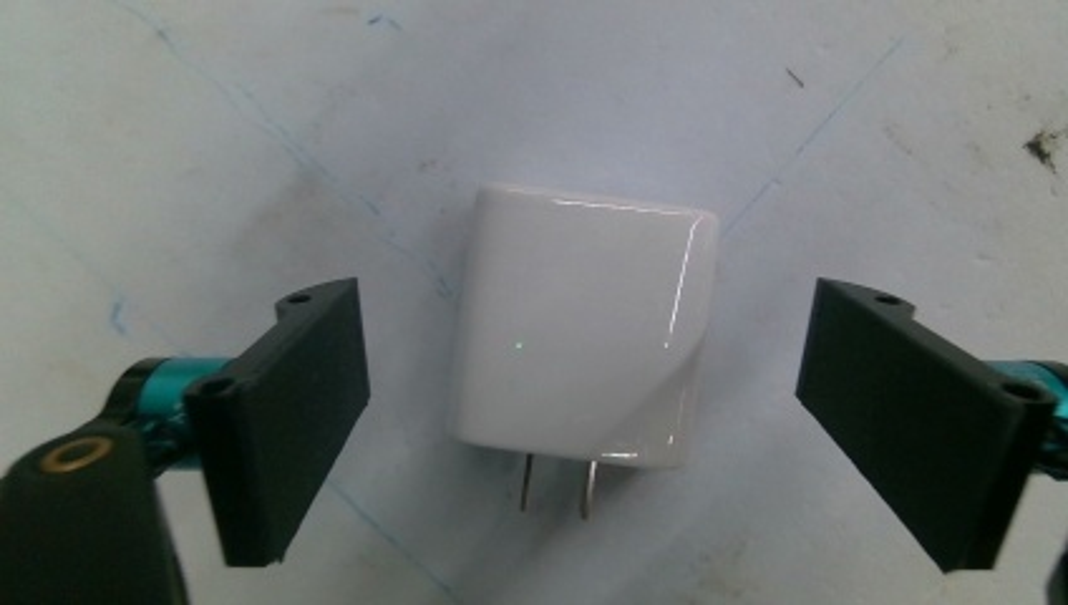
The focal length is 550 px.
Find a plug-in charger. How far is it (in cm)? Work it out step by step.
Location: (580, 331)
Opposite edges: (565, 457), (599, 197)
Size in pixels = sqrt((599 - 565)**2 + (457 - 197)**2) = 262 px
Real size ~ 4.9 cm
Distance from the camera = focal length * real size / size in pixels = 550 * 4.9 / 262 = 10.3 cm
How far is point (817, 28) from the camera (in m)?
0.124
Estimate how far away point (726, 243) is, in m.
0.126
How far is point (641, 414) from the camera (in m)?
0.102
